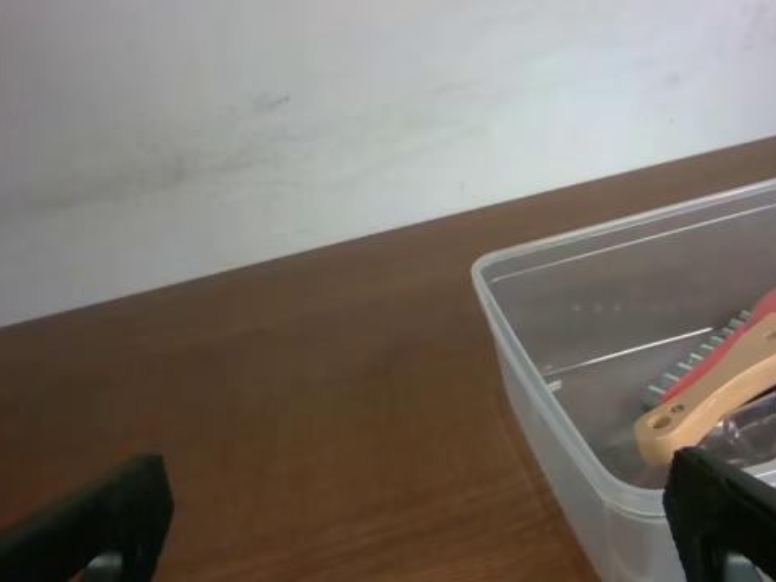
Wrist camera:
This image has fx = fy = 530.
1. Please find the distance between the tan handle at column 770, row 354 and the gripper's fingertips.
270mm
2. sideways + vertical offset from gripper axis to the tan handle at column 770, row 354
right 191mm / down 84mm
